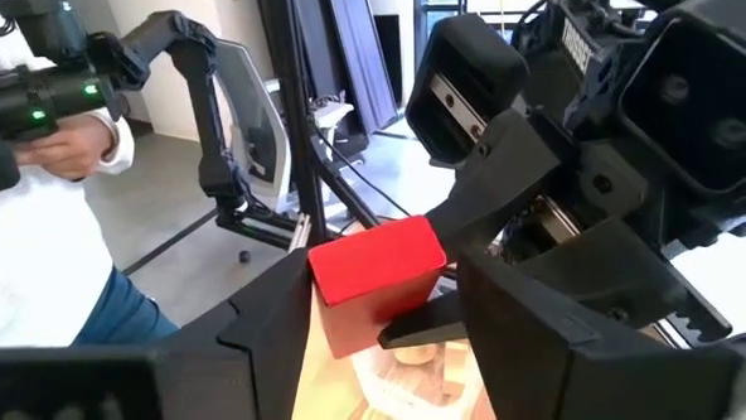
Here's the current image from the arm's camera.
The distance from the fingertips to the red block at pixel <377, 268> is 1.3 cm.
